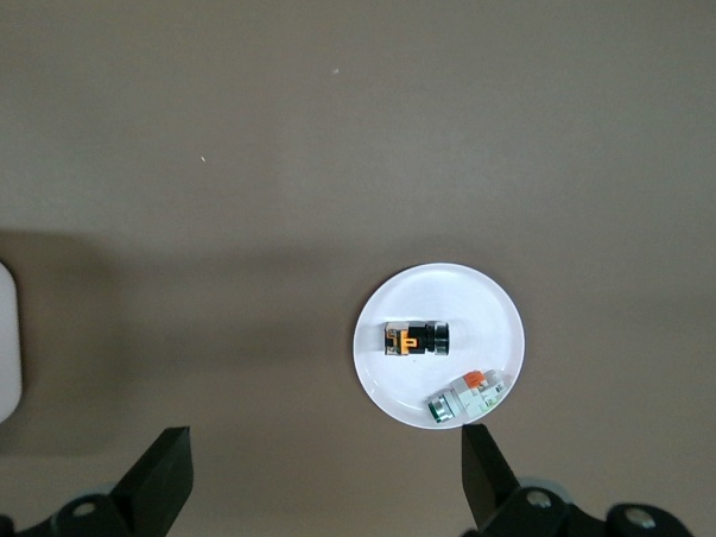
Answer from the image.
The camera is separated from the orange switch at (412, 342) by 47.3 centimetres.
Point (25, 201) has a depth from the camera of 49.2 centimetres.
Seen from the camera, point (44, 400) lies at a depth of 51.9 centimetres.
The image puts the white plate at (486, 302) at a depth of 49.8 centimetres.
